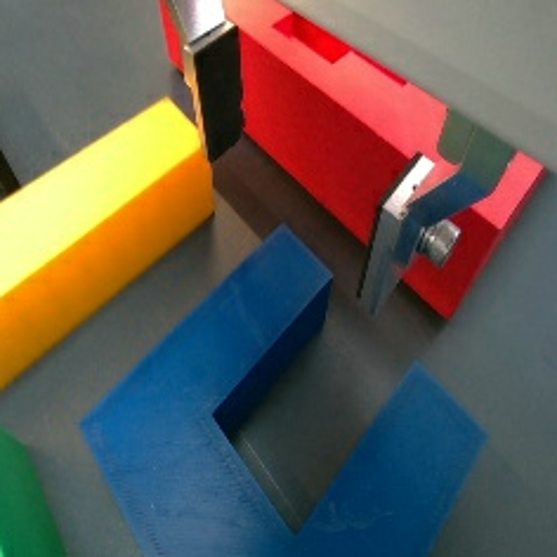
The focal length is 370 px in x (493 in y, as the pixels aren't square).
> So how far away from us is the spot at [338, 119] in this picture in cm? Round it. Use a full sentence.
The estimated depth of the spot at [338, 119] from the camera is 17 centimetres.
> depth from camera for the spot at [267, 291]
Measure in cm. Round it. Use a full sentence.
The camera sees the spot at [267, 291] at a depth of 15 centimetres.
> Estimate the depth separation of the spot at [102, 48] relative to the spot at [208, 112]. Measure in cm. Round it. Use a full sentence.
Compared with the spot at [208, 112], the spot at [102, 48] is farther from the lens by 13 centimetres.
